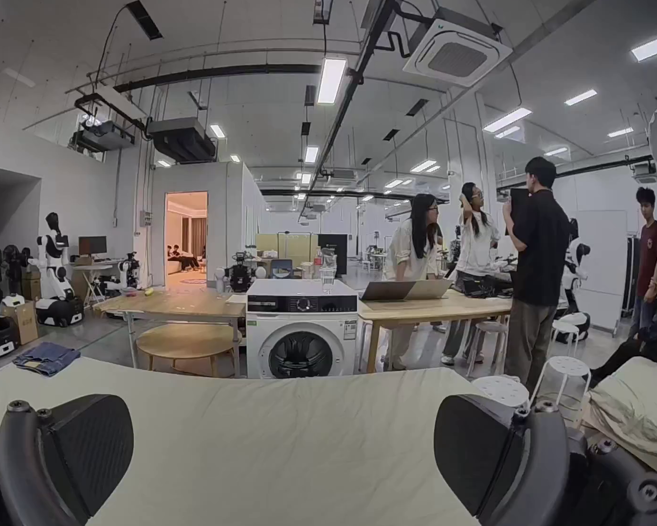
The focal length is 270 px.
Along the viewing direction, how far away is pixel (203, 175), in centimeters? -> 571.0 centimeters.
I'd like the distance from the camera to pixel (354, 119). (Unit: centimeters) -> 772.5 centimeters.
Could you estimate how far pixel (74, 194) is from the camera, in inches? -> 137.7 inches.
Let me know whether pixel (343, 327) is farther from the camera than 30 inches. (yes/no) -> Yes.
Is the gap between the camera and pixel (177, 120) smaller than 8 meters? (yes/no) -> Yes.
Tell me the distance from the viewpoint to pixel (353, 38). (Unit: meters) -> 3.802 meters.
